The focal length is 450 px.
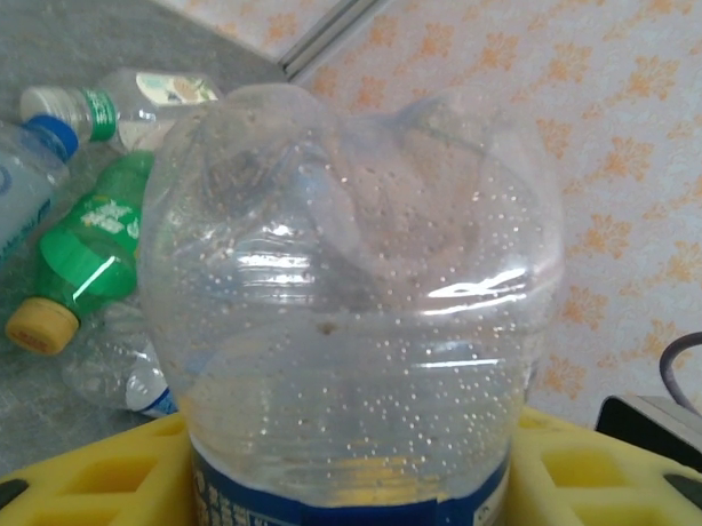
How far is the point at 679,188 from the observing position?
50.4 cm

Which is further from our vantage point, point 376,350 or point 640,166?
point 640,166

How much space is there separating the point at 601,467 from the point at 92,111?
0.37 metres

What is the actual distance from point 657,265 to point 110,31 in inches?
25.40

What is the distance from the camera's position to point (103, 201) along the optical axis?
0.931ft

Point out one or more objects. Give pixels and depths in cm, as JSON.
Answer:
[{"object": "held bottle", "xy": [356, 327], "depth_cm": 6.2}]

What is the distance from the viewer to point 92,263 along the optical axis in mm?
263

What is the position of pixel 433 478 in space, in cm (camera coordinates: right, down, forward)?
(1.1, 2.8, 5.9)

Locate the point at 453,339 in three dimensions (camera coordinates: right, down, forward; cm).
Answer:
(1.5, 1.1, 6.4)

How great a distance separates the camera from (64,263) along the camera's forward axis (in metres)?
0.26

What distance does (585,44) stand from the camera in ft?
1.80

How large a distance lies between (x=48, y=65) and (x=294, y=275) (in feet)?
1.38

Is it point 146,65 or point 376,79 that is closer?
point 146,65

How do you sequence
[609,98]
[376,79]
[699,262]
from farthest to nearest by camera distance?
[376,79] > [609,98] > [699,262]

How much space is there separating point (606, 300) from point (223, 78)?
0.55 m

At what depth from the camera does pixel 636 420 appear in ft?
0.50

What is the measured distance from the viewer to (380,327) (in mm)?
63

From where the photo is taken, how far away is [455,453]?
6.0cm
